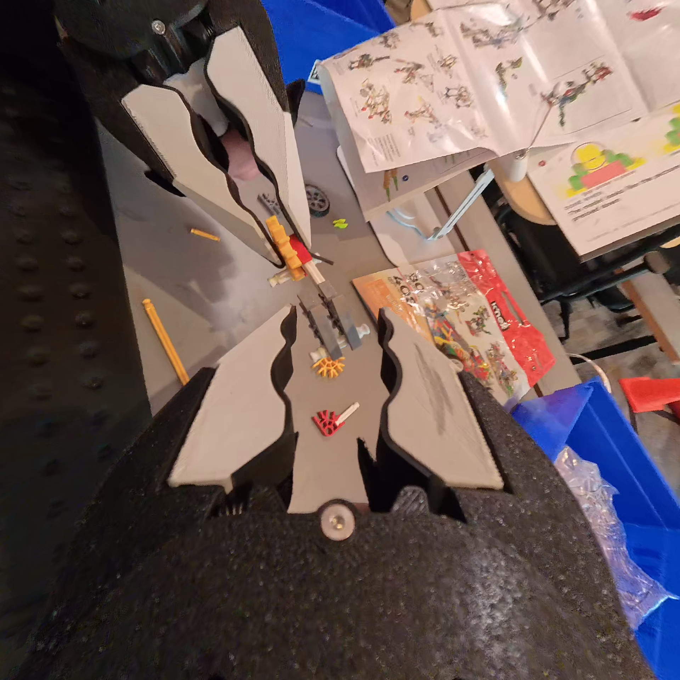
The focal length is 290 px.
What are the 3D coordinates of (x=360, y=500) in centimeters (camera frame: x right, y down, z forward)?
(1.8, 14.5, 25.8)

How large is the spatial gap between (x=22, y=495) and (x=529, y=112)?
49.2cm

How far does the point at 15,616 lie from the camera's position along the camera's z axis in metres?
0.136

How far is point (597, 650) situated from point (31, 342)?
262 millimetres

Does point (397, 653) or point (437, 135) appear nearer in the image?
point (397, 653)

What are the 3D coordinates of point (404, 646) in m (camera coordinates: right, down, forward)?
(0.009, 0.041, 0.038)

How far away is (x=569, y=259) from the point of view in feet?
3.973

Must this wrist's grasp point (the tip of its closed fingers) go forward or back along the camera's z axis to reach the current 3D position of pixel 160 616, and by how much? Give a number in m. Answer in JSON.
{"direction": "back", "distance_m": 0.112}

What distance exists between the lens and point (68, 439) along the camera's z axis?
166mm

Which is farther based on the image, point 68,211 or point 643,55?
point 643,55

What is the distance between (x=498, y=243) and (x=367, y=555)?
691mm

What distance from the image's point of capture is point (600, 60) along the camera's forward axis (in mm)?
283

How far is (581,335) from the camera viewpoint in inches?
98.54

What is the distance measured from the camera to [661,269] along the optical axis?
1.137 meters

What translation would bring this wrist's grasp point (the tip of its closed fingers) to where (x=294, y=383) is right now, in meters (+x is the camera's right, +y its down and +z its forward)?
(-0.043, 0.055, 0.116)

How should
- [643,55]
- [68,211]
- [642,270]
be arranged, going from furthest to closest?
[642,270] → [643,55] → [68,211]

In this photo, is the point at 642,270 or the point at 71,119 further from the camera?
the point at 642,270

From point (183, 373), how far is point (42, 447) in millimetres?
83

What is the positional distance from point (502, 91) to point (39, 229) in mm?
418

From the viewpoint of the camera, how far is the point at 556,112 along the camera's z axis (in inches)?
11.37

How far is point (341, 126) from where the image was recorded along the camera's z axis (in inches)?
13.20

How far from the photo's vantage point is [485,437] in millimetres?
72

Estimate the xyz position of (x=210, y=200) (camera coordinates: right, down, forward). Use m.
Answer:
(-0.064, -0.070, 0.142)

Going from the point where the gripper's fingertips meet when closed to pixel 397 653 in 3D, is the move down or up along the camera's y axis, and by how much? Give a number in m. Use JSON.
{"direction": "down", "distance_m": 0.057}

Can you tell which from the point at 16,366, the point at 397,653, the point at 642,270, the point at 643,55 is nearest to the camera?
the point at 397,653

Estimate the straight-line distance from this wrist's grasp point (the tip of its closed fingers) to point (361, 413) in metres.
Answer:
0.167

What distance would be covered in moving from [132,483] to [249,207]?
0.319 m
